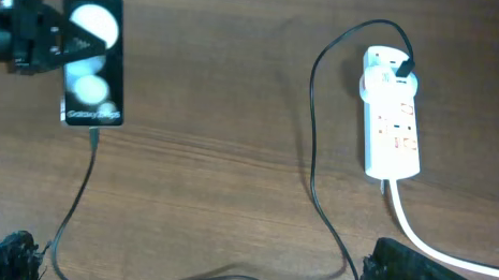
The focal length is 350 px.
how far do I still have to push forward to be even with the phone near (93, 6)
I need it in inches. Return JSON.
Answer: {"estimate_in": 14.0}
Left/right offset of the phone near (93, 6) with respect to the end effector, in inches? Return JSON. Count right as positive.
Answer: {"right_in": -5.3}
